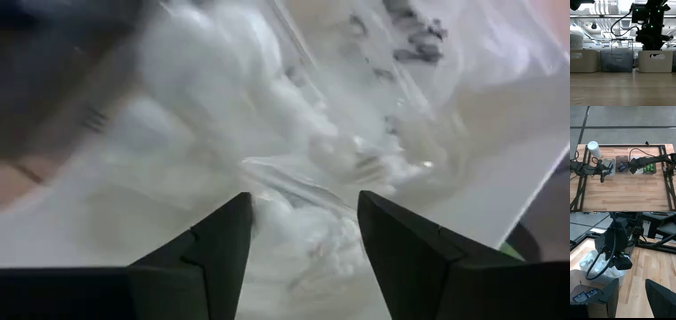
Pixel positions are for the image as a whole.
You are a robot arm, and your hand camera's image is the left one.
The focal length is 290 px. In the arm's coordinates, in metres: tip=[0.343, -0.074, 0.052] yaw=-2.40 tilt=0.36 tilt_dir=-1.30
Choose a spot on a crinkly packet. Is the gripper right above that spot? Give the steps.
Crinkly packet: at (306, 181)
Where the gripper would land: (299, 197)
Error right in the picture ≈ 0.004 m
Error up in the picture ≈ 0.007 m
Picture right, in the arm's axes = (cos(yaw), sin(yaw)) = (cos(-2.40), sin(-2.40)) = (-0.737, -0.675)
Picture up, in the arm's axes = (-sin(yaw), cos(yaw)) = (0.675, -0.737)
Move = error right * picture right + error up * picture up = 0.004 * (-0.737, -0.675) + 0.007 * (0.675, -0.737) = (0.002, -0.008) m
Goal = tip + move = (0.343, -0.074) + (0.002, -0.008) = (0.345, -0.082) m
Length of the move = sqrt(0.002^2 + (-0.008)^2) = 0.008 m
Lined up (within 0.02 m)? 0.008 < 0.02, so yes
